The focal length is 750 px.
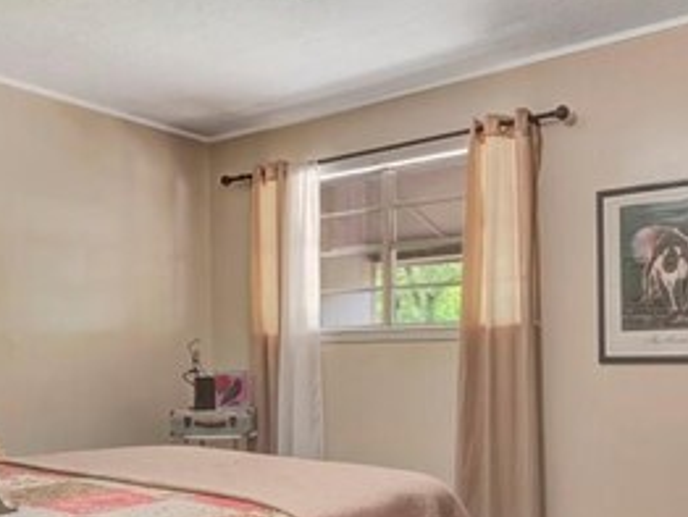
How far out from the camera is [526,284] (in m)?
3.54

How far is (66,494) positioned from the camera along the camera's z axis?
2.38m

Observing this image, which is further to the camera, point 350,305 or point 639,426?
point 350,305

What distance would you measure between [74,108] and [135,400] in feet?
5.57

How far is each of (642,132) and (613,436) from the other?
139cm

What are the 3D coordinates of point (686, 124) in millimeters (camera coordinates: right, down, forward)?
(1501, -575, 3199)

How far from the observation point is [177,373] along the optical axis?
4923 mm

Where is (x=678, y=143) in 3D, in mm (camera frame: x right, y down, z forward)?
(1477, -499, 3216)

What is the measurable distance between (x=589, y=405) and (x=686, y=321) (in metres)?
0.60

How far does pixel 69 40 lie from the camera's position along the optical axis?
3.80 meters

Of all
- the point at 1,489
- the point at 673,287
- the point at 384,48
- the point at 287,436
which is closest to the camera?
the point at 1,489

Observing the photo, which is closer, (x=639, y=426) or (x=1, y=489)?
(x=1, y=489)

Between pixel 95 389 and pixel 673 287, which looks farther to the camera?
pixel 95 389

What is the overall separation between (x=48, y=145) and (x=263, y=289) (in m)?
1.37

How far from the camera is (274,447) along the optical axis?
4488 mm

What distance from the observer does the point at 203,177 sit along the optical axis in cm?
523

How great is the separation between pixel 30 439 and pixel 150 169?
1756 mm

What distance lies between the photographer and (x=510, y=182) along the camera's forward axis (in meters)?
3.66

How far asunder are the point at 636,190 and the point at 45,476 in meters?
2.67

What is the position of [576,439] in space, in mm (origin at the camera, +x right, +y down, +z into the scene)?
(1109, 863, 3370)

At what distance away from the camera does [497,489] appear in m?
3.47

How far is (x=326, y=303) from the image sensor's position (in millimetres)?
4583

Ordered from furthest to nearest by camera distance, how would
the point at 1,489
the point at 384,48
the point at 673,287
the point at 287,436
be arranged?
the point at 287,436, the point at 384,48, the point at 673,287, the point at 1,489
